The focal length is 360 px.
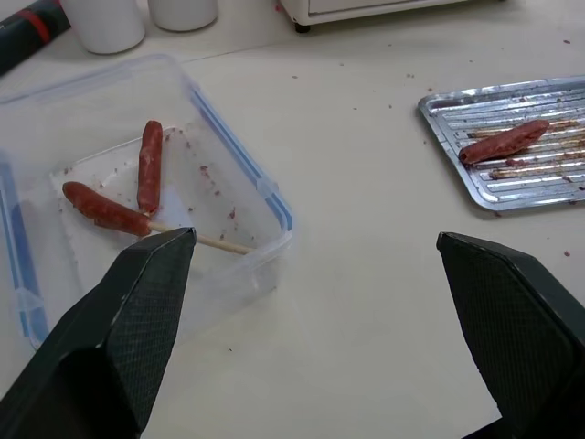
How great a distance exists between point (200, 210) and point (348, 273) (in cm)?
12.4

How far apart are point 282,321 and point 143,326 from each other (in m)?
0.160

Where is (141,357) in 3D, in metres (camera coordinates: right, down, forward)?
(-0.028, 0.025, 0.066)

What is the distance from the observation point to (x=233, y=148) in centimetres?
23.9

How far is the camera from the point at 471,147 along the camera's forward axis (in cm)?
28.9

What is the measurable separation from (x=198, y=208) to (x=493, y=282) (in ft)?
0.777

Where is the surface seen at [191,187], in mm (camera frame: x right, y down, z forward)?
(-81, -29, 296)

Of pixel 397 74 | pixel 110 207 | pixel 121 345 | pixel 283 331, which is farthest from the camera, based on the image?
pixel 397 74

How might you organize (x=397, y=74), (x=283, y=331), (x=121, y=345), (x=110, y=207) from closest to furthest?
(x=121, y=345), (x=283, y=331), (x=110, y=207), (x=397, y=74)

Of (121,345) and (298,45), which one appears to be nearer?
(121,345)

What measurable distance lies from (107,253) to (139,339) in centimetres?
21.8

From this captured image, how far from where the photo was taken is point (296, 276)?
237 millimetres

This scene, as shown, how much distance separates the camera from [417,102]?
0.343 metres

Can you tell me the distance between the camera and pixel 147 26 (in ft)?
1.492

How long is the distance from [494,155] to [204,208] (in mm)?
237

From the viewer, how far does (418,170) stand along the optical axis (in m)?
0.289

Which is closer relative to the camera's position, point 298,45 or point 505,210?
point 505,210

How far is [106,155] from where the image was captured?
0.310 metres

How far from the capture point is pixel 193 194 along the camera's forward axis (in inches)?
11.45

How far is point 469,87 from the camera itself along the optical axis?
1.154 feet

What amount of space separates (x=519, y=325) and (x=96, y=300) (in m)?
0.077

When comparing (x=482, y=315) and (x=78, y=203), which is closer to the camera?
(x=482, y=315)

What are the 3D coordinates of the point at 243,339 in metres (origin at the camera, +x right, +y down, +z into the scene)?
(-0.028, 0.070, 0.215)
